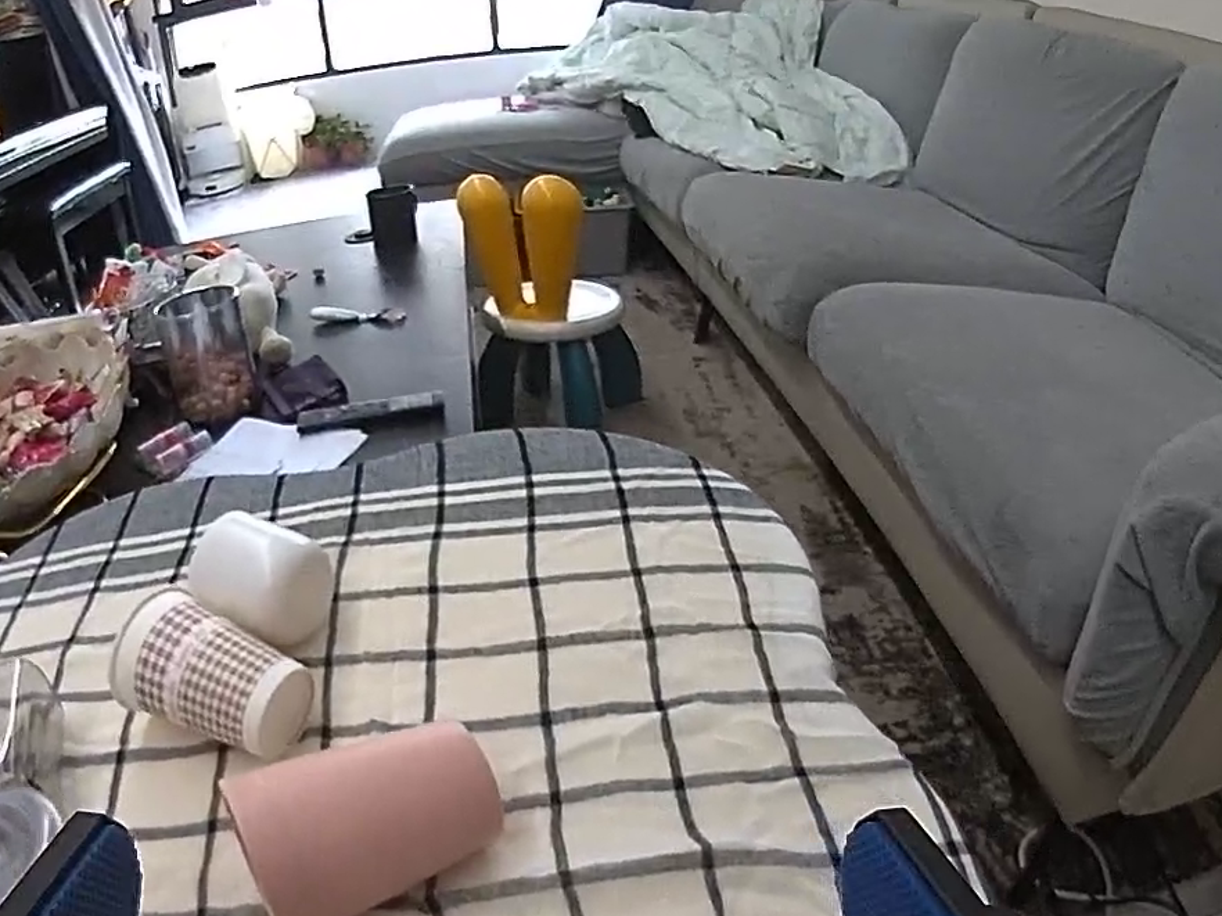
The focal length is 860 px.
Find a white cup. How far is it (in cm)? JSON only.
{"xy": [263, 577], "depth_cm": 45.4}
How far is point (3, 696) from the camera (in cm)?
39.6
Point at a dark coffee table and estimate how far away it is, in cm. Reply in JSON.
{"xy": [395, 290], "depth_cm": 123.4}
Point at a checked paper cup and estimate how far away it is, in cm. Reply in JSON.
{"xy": [211, 667], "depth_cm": 39.9}
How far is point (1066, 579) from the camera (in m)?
0.625
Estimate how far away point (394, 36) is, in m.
4.014
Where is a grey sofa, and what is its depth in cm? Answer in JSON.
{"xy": [1102, 290], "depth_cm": 116.0}
